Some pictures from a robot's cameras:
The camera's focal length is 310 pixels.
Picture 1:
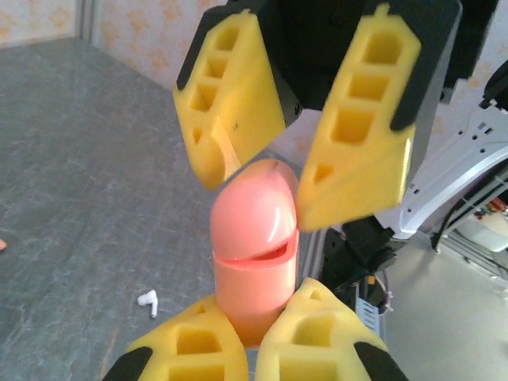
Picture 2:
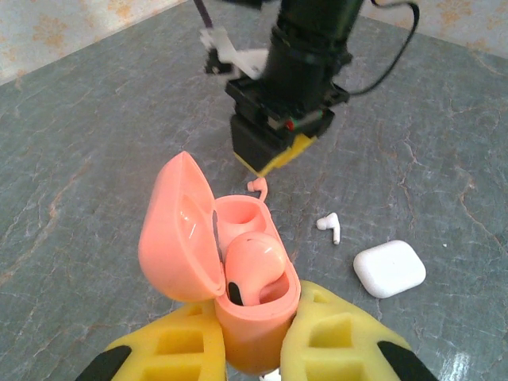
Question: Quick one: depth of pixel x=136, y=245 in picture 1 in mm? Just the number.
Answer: 429

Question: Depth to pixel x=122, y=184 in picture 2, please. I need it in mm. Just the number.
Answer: 357

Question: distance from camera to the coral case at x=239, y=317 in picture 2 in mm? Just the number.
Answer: 68

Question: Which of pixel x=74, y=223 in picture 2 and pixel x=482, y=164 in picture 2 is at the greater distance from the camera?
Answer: pixel x=482, y=164 in picture 2

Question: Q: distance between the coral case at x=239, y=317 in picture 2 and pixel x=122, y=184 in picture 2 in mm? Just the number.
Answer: 325

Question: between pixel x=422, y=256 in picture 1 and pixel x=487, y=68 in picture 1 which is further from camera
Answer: pixel x=422, y=256 in picture 1

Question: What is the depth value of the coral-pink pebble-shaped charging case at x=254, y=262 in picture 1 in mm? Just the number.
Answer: 74

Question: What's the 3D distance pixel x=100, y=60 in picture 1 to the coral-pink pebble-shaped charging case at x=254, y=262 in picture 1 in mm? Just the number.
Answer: 814

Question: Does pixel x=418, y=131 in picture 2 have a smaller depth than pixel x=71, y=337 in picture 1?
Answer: no

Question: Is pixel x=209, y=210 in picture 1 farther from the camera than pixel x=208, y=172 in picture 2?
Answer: yes

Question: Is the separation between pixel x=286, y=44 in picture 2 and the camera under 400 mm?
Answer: yes

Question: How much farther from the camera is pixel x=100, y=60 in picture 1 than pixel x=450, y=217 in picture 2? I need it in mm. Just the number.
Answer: 399

